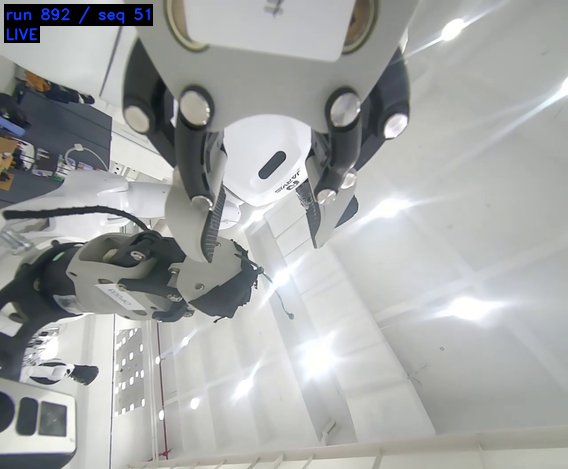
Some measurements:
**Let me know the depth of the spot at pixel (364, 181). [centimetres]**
311

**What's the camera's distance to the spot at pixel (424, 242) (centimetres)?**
241

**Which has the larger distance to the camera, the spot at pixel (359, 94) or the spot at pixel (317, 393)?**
spot at pixel (317, 393)

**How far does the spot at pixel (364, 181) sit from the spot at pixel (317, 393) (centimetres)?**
331

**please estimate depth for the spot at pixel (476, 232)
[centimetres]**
217

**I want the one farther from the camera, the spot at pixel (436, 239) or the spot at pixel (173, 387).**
spot at pixel (173, 387)

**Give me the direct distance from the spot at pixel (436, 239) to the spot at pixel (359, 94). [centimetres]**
302

